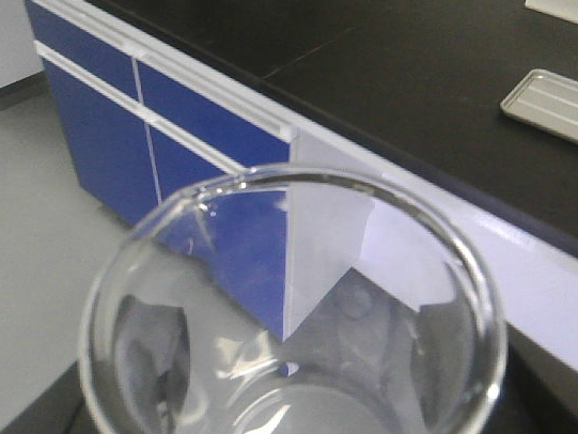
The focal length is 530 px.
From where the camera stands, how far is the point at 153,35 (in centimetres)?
88.8

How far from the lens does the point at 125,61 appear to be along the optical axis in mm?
1028

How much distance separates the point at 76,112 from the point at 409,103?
91.1 centimetres

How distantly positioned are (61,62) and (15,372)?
0.720 metres

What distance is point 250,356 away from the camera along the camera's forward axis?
127 millimetres

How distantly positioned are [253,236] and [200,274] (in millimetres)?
15

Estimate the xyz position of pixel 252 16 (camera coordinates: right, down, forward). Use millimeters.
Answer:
(-63, -350, 916)

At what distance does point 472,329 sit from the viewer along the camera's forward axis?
99 millimetres

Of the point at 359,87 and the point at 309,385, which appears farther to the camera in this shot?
the point at 359,87

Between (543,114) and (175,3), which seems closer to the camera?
(543,114)

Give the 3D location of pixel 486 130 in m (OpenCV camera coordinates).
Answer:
(0.263, -0.115, 0.695)

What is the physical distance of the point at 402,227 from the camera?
0.113 m

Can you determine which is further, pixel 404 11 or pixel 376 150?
pixel 404 11

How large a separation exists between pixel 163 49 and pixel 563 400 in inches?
35.79

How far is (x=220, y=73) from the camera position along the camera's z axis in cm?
82.3

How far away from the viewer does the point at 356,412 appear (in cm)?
12.5

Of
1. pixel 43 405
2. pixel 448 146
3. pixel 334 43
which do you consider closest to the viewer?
pixel 43 405

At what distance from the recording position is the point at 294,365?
13.0 centimetres

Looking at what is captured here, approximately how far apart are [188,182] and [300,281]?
318mm

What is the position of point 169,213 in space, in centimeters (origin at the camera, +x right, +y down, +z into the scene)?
(-2.6, -0.1, 11.4)

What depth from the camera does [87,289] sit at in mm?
1431

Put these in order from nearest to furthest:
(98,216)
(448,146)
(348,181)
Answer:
(348,181) < (448,146) < (98,216)

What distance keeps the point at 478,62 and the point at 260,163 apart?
15.33 inches
